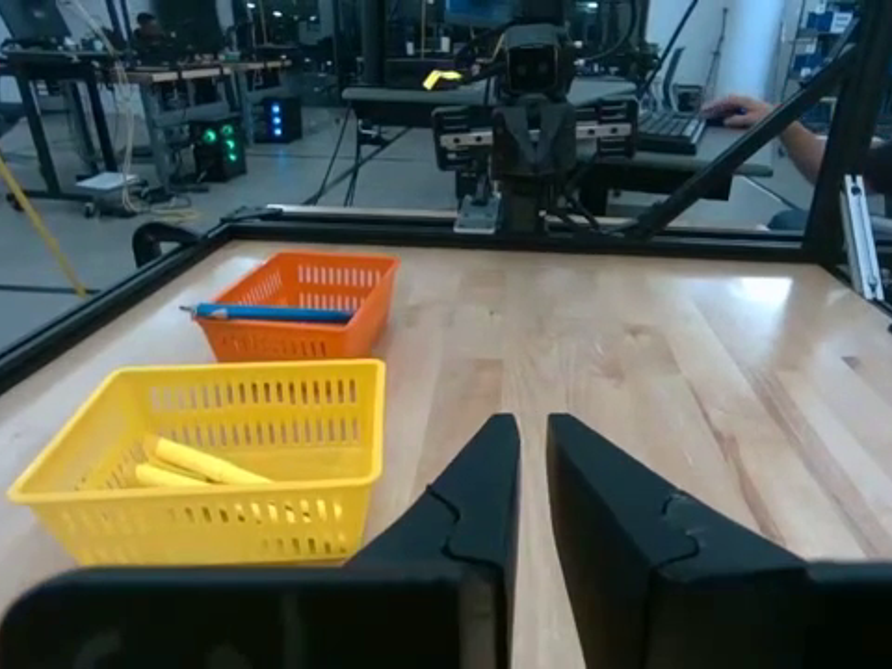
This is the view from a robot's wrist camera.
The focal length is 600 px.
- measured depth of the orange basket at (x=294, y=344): 16 inches
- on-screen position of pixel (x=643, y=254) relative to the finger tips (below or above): above
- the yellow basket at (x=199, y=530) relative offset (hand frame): left: 5 inches, down: 5 inches, forward: 5 inches
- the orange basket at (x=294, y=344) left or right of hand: left
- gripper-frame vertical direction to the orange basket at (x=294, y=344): down
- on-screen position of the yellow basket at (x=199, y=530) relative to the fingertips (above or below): below
